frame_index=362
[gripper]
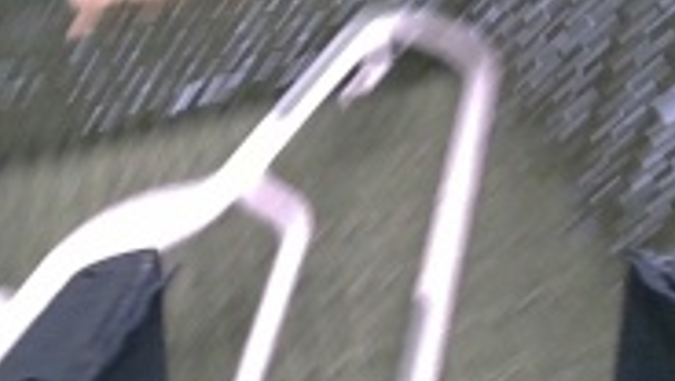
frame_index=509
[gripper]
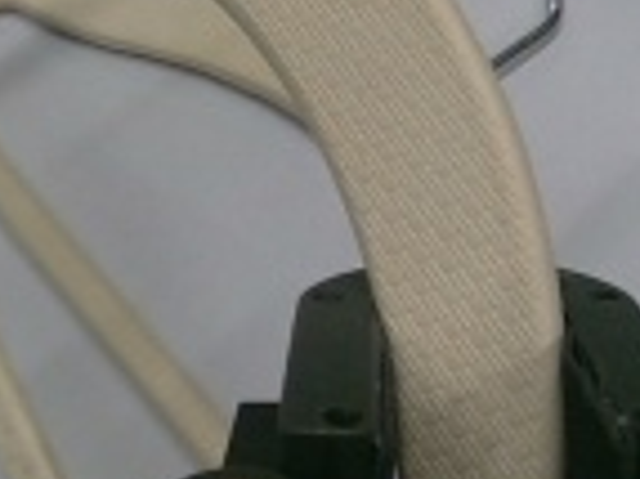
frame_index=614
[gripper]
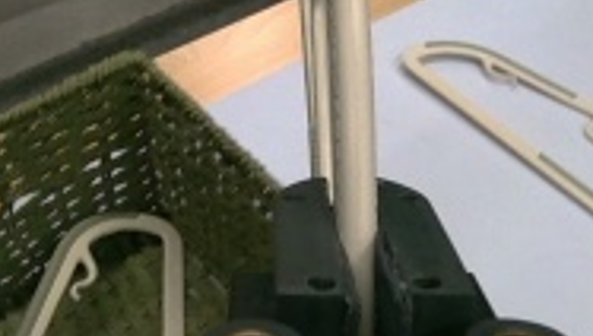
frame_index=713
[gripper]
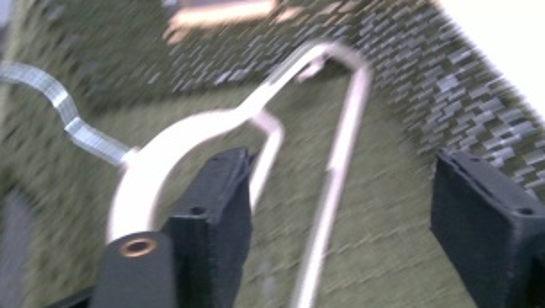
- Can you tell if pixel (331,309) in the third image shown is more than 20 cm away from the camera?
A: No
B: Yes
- A
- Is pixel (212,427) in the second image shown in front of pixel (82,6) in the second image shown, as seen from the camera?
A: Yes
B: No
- A
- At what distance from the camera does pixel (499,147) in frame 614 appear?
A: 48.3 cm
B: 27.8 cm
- A
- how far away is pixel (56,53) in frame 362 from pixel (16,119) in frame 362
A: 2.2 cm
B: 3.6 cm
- B
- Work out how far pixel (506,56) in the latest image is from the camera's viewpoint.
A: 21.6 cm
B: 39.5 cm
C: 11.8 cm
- B
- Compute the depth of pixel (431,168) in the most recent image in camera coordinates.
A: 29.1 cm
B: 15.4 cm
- A
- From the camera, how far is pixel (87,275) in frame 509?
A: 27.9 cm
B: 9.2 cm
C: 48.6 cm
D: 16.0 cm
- D
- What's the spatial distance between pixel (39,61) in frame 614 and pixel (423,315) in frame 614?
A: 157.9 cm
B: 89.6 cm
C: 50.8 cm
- A
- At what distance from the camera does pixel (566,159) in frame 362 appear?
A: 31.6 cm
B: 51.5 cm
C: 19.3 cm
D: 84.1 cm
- A
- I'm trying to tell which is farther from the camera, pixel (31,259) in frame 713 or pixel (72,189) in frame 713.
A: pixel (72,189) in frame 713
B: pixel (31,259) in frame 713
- A
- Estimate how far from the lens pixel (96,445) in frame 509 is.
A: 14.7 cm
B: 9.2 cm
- A
